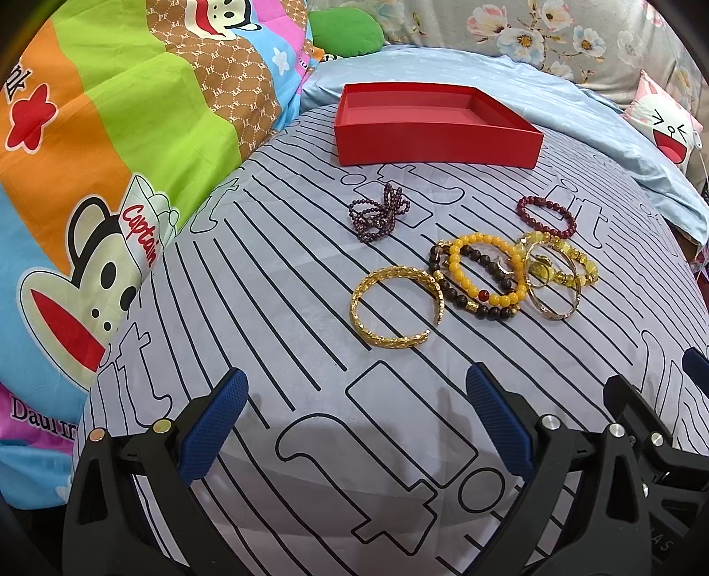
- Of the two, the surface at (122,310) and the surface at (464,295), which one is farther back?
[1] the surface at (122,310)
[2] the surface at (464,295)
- 1
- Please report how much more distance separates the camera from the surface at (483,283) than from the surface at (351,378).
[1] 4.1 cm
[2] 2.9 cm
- 2
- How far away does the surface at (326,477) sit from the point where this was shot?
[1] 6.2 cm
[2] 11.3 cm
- 2
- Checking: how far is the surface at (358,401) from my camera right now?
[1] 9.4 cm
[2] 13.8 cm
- 2
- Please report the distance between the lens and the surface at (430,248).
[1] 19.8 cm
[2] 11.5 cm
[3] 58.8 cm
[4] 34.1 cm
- 1
